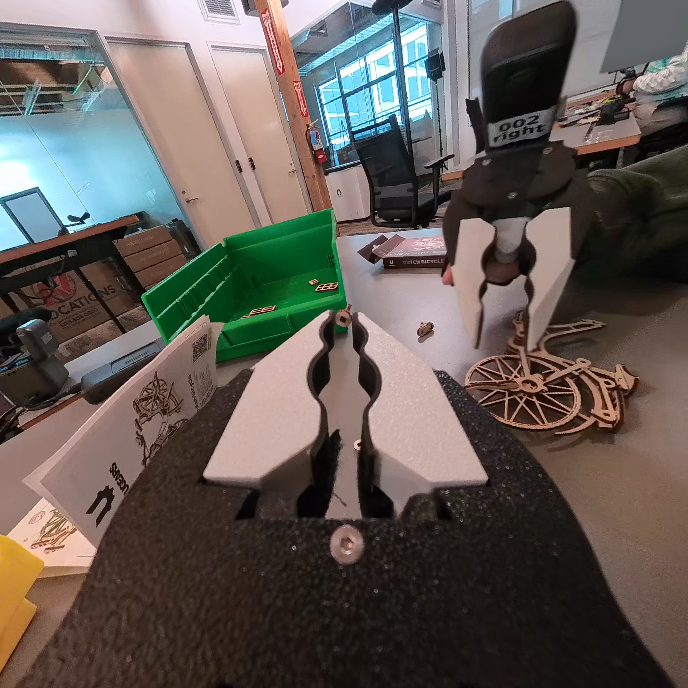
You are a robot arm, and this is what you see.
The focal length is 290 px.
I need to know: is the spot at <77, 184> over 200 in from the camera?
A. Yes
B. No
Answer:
B. No
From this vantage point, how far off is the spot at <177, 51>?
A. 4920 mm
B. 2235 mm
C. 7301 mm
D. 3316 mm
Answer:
D. 3316 mm
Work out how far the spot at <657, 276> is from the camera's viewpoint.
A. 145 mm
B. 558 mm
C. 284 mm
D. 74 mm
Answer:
C. 284 mm
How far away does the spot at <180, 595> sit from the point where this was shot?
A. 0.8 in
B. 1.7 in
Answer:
B. 1.7 in
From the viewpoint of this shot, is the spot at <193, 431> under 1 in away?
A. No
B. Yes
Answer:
A. No
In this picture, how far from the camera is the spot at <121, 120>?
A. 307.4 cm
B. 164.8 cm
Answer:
A. 307.4 cm
